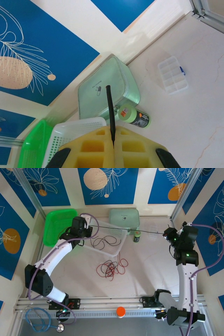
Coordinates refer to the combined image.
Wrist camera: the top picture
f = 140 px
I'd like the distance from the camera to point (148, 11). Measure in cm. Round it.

Roughly 50 centimetres from the viewpoint.

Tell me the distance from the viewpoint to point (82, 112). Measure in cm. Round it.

56 centimetres, roughly.

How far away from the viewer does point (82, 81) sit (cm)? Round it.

Point (82, 81) sits about 67 centimetres away.

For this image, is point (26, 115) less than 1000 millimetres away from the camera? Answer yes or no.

Yes.

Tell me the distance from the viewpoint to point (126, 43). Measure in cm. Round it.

58 centimetres from the camera.

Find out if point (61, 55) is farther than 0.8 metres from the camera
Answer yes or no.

No.

